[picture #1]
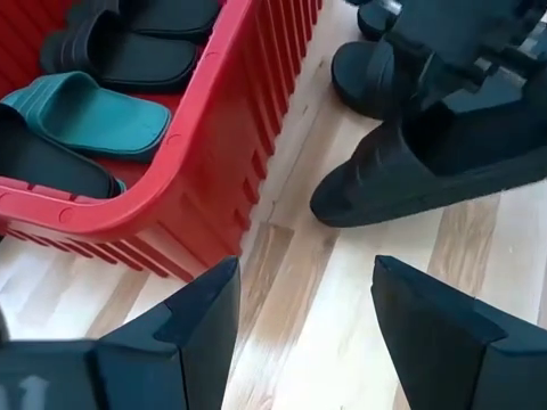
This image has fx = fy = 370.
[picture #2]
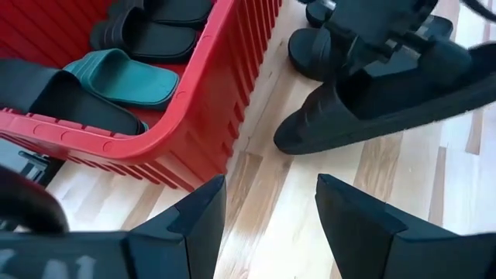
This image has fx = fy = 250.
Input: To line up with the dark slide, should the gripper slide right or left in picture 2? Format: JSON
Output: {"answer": "right"}
